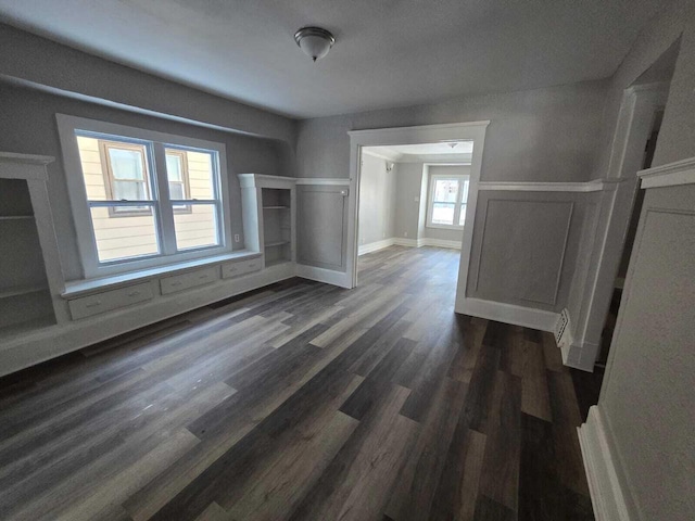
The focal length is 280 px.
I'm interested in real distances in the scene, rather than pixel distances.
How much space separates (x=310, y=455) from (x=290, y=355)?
1042 mm

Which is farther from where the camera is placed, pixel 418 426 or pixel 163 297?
pixel 163 297

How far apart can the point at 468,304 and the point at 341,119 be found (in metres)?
3.06

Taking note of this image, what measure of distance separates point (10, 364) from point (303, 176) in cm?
373

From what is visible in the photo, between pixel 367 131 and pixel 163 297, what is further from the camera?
pixel 367 131

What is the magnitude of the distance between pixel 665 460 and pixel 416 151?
6695mm

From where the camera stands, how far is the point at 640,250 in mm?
1437

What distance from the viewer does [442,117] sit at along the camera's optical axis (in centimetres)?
329

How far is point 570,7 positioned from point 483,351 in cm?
257

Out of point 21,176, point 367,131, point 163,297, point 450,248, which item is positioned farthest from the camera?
point 450,248

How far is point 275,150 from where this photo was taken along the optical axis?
4652mm

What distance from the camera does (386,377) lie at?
7.54 ft

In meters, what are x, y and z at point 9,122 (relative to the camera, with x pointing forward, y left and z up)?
(2.27, 2.73, 1.12)

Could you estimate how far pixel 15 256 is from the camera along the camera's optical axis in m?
2.38

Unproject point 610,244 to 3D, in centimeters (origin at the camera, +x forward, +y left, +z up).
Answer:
(221, -207, 12)

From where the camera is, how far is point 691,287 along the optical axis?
3.24ft

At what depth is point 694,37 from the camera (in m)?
1.21

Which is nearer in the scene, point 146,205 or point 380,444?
point 380,444

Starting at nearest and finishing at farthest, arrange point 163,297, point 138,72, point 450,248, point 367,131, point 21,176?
point 21,176 → point 138,72 → point 163,297 → point 367,131 → point 450,248

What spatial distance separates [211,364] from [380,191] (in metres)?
6.01

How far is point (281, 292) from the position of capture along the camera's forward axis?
4.18m

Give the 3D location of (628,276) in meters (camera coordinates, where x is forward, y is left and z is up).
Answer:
(1.53, -1.53, -0.09)

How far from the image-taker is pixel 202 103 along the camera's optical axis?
3.18m
